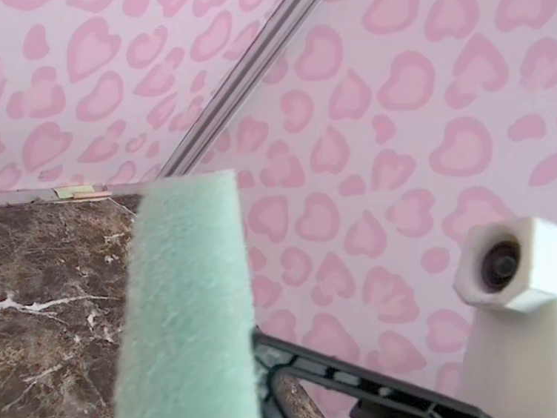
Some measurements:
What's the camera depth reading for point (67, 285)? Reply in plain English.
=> Roughly 20.8 inches from the viewpoint.
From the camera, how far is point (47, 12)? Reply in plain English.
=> About 18.5 inches from the camera.
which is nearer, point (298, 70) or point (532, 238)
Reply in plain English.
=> Point (532, 238) is nearer.
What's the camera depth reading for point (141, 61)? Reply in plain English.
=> About 24.5 inches.
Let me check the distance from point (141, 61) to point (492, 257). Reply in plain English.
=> Looks like 20.4 inches.
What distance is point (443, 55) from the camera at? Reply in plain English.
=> Around 28.0 inches.
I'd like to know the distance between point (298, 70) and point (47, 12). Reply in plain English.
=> It's about 15.7 inches.
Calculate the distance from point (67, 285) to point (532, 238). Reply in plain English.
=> I'd say 18.5 inches.
